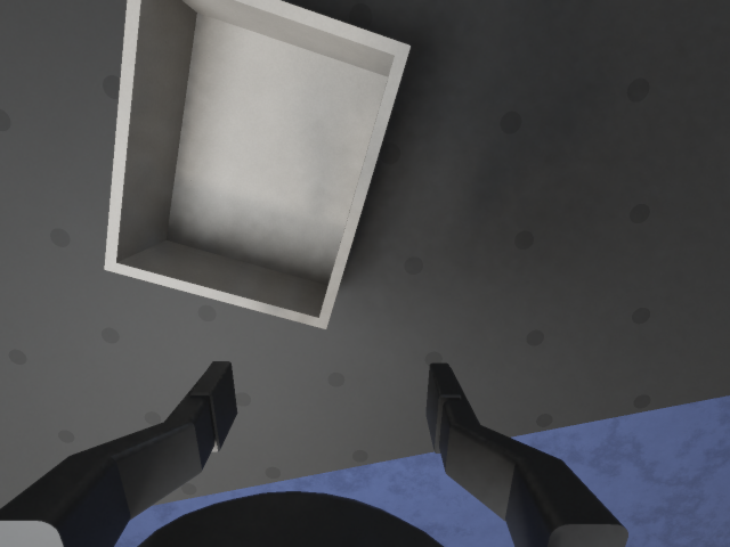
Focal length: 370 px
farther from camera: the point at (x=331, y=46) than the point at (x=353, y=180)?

no

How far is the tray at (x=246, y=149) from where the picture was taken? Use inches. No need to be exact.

about 6 inches

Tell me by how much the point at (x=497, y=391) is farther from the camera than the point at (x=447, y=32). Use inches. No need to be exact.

about 2 inches

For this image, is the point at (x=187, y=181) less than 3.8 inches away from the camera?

no

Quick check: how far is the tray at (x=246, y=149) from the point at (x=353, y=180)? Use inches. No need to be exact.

about 2 inches

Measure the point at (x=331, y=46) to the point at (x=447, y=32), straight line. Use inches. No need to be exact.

about 2 inches

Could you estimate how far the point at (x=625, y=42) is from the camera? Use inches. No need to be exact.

about 6 inches

